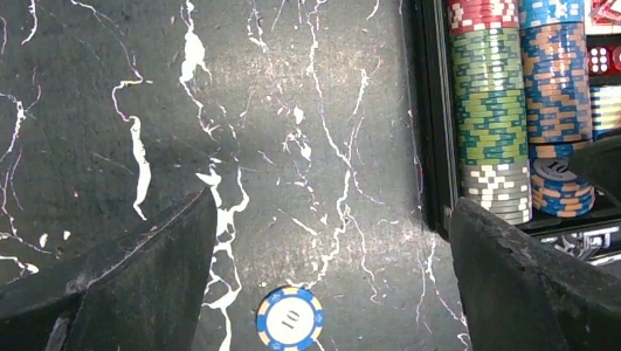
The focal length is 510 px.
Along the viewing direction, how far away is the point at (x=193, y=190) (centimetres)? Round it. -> Its depth is about 29 centimetres.
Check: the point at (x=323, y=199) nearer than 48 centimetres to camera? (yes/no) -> Yes
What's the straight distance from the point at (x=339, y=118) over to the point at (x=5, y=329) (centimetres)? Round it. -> Estimated: 25 centimetres.
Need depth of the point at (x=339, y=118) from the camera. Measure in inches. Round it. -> It's roughly 12 inches from the lens.
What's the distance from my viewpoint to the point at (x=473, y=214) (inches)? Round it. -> I'd estimate 5 inches.
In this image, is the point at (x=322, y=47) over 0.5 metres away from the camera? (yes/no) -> No
